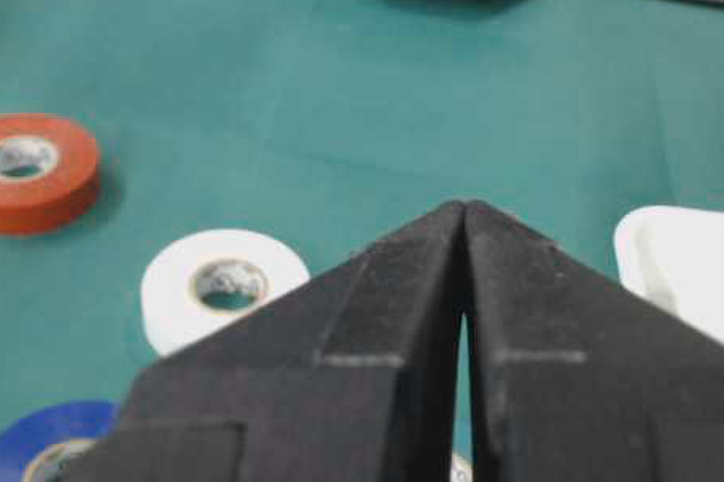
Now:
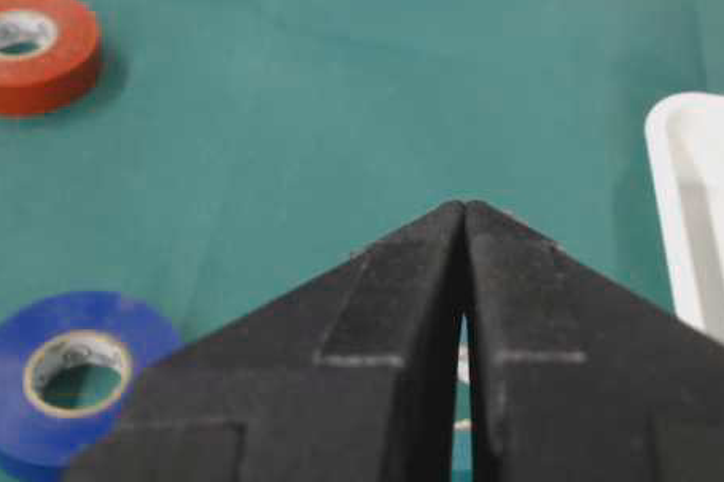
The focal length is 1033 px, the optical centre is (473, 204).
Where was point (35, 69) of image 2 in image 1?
[37, 190]
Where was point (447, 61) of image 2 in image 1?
[427, 179]
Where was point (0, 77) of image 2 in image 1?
[3, 198]
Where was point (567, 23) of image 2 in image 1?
[540, 142]
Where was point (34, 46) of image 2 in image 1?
[36, 169]
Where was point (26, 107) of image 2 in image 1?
[27, 226]
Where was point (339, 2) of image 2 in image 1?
[325, 125]
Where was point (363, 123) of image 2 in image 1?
[347, 238]
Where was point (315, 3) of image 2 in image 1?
[303, 127]
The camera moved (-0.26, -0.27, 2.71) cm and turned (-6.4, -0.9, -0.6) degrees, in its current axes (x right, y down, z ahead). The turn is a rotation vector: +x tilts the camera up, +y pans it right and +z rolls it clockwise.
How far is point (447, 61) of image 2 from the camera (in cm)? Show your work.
Match in image 1: (427, 179)
Lens distortion: small
With the camera's turn undone = (427, 179) rotated by (6.4, 0.9, 0.6) degrees = (444, 62)
Parallax in x = 444 - 447 = -3 px, too small to triangulate
Depth: about 54.2 cm
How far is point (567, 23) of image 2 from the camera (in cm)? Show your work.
Match in image 1: (540, 142)
Lens distortion: small
With the camera's turn undone = (540, 142) rotated by (6.4, 0.9, 0.6) degrees = (559, 26)
Parallax in x = 559 - 567 = -8 px, too small to triangulate
Depth: about 58.4 cm
